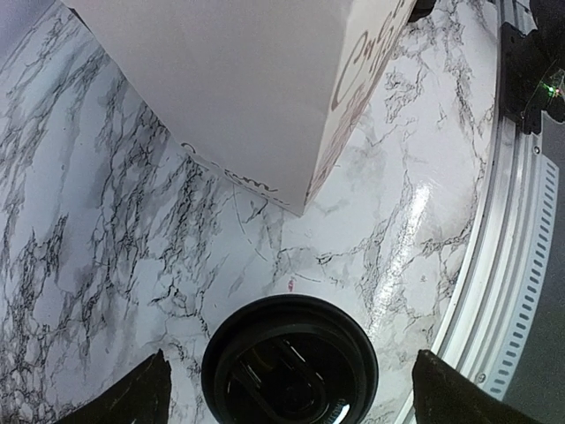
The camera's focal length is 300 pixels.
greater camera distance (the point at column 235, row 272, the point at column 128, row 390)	the point at column 235, row 272
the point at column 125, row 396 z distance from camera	6.4 centimetres
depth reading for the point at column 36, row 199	25.5 centimetres
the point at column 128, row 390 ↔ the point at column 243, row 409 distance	7.5 centimetres
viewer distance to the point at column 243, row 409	12.2 centimetres
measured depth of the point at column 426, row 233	25.5 centimetres
